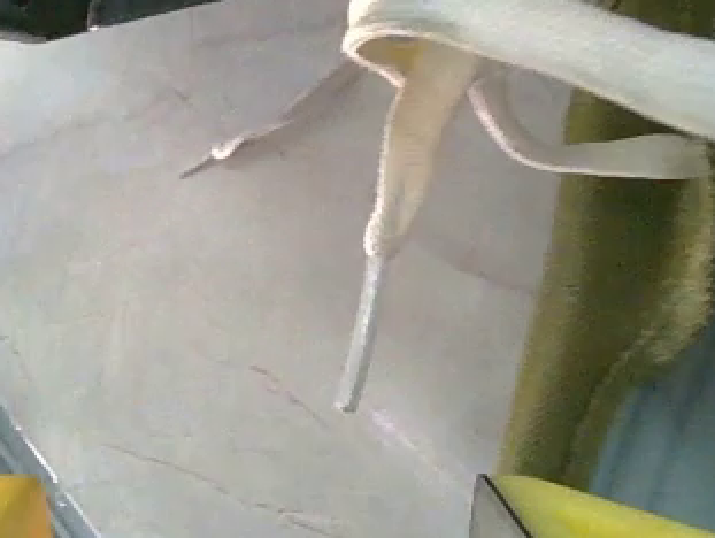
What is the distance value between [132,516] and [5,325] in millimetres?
102

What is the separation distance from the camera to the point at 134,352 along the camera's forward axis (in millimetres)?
314

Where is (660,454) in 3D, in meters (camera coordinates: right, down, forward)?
(0.054, 0.033, 0.174)

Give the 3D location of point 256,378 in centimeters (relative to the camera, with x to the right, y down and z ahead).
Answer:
(-3.2, 3.3, 28.2)

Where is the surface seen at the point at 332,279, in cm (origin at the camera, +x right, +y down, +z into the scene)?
(-0.8, 0.3, 26.7)

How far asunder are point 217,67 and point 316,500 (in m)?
0.141

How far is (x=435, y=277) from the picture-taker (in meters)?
0.248

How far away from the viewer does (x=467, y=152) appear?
243 mm

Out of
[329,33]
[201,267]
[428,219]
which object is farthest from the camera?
[201,267]

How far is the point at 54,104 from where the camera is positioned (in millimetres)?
347

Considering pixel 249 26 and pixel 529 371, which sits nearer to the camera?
pixel 529 371

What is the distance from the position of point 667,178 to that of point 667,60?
0.240 feet

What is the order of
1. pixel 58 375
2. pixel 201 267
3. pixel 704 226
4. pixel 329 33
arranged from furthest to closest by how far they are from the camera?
pixel 58 375 → pixel 201 267 → pixel 329 33 → pixel 704 226

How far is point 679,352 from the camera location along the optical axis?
0.529ft

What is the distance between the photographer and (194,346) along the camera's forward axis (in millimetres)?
298

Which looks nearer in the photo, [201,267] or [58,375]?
[201,267]

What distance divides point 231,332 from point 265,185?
0.048 metres

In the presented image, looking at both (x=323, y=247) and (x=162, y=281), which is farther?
(x=162, y=281)

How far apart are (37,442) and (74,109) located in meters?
0.130

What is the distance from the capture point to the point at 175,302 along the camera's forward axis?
0.304 metres

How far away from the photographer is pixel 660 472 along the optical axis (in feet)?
0.571

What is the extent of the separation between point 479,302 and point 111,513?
160 millimetres

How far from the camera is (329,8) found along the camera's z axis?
0.271 meters
